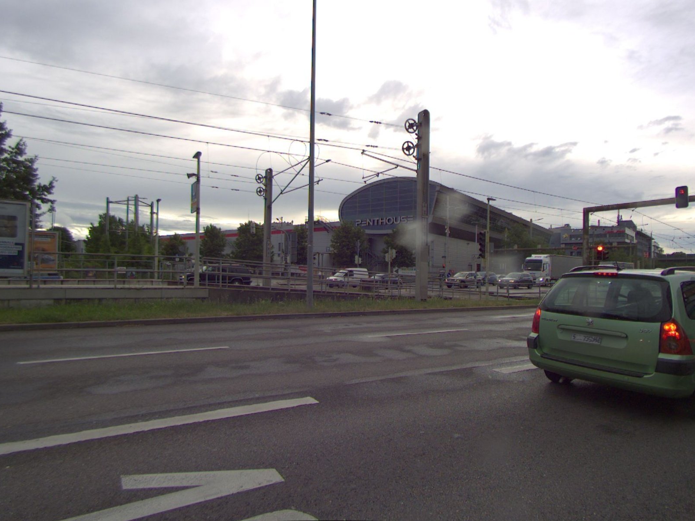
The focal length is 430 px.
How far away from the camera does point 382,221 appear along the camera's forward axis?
79.5 meters

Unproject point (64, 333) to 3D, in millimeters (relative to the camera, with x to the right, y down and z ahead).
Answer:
(-5477, 1358, 8095)

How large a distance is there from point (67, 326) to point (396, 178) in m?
72.3

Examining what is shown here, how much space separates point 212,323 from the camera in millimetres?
9781

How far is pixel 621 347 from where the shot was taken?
441cm

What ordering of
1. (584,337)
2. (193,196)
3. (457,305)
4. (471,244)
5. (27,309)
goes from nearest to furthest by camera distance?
(584,337)
(27,309)
(193,196)
(457,305)
(471,244)

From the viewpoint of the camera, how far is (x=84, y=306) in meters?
10.3

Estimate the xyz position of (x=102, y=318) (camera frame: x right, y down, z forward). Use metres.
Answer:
(-5.52, 1.27, 9.45)

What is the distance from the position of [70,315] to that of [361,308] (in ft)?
25.0

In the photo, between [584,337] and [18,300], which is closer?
[584,337]

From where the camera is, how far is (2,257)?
10.5 metres

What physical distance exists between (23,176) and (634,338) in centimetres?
3578

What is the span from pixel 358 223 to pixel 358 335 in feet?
211

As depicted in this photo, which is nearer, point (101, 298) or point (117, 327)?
point (117, 327)

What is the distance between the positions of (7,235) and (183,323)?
5362mm

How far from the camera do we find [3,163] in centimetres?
2867

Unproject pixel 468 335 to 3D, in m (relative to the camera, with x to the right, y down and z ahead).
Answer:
(2.58, 1.55, 9.28)

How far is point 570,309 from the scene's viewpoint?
4970 millimetres

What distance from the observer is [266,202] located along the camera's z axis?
26866 mm

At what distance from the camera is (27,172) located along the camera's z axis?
29.0 meters

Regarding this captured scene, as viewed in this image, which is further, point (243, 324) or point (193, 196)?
point (193, 196)

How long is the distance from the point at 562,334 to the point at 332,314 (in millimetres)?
7884

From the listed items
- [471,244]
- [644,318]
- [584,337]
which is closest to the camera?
[644,318]
